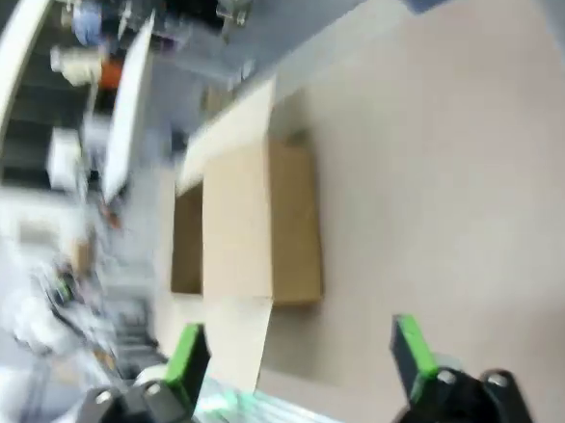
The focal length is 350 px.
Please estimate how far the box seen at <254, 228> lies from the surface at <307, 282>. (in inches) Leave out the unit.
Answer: 4.3
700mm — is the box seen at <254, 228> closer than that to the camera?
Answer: yep
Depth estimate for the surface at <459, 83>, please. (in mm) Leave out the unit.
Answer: 377
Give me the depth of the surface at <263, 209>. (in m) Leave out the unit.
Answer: 0.474
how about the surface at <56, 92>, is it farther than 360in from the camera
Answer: nope
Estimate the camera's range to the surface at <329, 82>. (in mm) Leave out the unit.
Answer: 557
